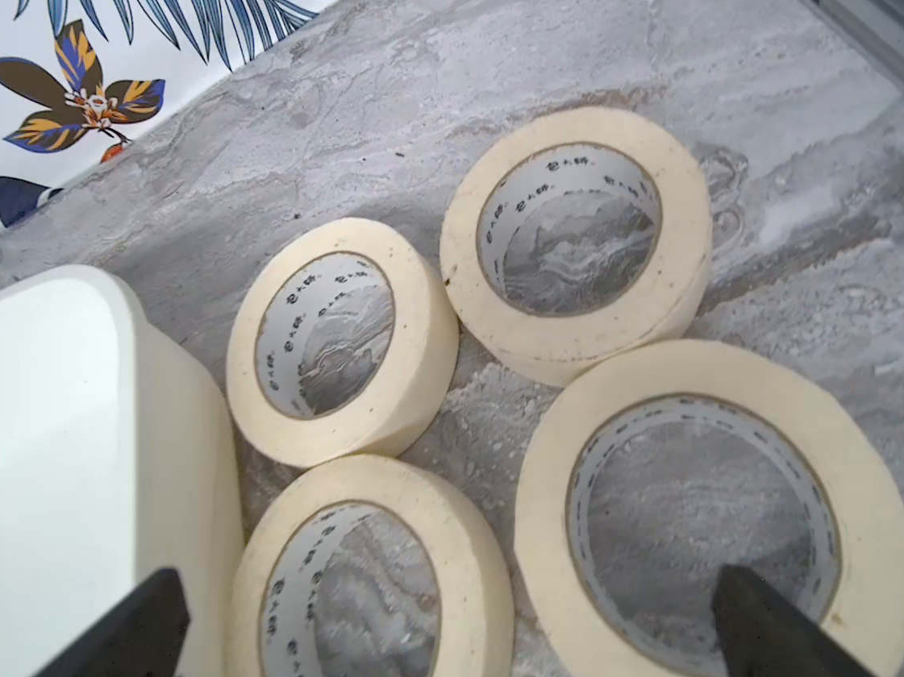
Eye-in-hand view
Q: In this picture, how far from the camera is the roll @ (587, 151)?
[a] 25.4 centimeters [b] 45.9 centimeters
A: [a]
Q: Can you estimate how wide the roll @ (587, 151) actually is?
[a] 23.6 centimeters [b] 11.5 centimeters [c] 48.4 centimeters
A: [b]
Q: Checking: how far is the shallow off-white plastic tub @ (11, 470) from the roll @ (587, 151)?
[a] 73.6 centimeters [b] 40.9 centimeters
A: [b]
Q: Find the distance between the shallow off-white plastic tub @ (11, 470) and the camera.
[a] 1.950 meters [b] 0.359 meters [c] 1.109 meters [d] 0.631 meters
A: [b]
